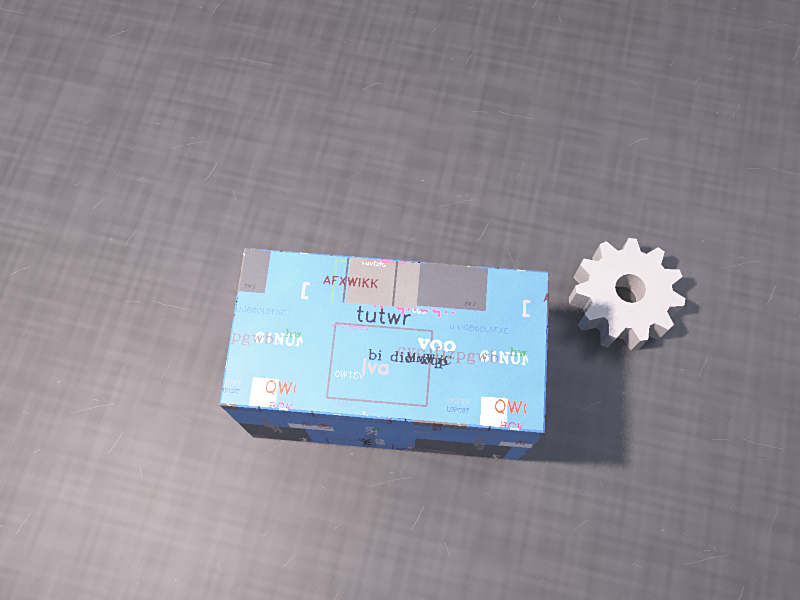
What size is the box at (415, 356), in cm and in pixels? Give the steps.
True size ≈ 12.9 cm
Endpoints: (229, 342), (546, 367)
Size in the image = √((546 - 229)² + (367 - 342)²) = 318 px
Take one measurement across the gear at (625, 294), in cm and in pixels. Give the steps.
True size ≈ 5.1 cm
Endpoints: (593, 257), (662, 335)
Size in the image = √((662 - 593)² + (335 - 257)²) = 104 px
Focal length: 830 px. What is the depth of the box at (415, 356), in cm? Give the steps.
Distance from the camera = focal length × true size / size in the image = 830 × 12.9 / 318 = 33.7 cm
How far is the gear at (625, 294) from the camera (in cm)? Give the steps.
Distance from the camera = focal length × true size / size in the image = 830 × 5.1 / 104 = 40.7 cm
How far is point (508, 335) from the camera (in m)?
0.338
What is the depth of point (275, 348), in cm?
33.7
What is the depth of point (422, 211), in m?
0.442
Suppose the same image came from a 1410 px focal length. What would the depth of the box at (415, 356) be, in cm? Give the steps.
Distance from the camera = focal length × true size / size in the image = 1410 × 12.9 / 318 = 57.2 cm
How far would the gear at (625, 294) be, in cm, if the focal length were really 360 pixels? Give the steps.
Distance from the camera = focal length × true size / size in the image = 360 × 5.1 / 104 = 17.7 cm
